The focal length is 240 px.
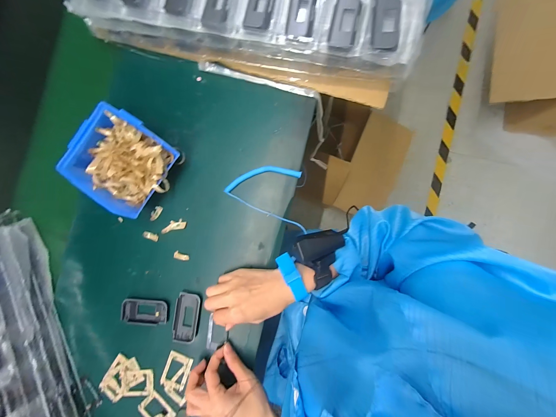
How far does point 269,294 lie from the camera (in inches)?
13.41

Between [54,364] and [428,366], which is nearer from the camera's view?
[428,366]

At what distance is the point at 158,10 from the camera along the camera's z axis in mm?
353

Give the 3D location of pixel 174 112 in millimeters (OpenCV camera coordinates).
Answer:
(-172, -160, 402)

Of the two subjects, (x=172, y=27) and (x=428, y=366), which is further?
(x=172, y=27)

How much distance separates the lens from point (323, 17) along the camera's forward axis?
0.334 m

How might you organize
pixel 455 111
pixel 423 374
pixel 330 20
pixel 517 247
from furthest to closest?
pixel 455 111 > pixel 517 247 > pixel 330 20 > pixel 423 374

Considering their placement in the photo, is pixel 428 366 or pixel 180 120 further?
pixel 180 120

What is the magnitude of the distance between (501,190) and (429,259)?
3.564 ft

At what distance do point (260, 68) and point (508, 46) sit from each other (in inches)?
42.40

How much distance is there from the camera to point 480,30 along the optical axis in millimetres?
1035

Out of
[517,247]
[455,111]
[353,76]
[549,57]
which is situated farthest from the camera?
[455,111]

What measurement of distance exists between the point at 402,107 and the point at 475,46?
0.372m

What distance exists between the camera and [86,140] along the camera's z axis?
0.363 meters

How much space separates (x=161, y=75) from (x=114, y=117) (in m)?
0.120

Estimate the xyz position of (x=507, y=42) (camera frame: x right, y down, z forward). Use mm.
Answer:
(854, -618, 899)

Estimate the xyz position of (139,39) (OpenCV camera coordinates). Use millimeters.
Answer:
(-225, -274, 393)

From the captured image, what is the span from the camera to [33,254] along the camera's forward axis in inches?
16.50

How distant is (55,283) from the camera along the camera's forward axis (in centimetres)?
41.9

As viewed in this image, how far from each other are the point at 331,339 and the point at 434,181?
3.368ft

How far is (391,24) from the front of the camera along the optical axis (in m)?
0.329

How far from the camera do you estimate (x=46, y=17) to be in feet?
1.878

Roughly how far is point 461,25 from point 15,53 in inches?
60.06
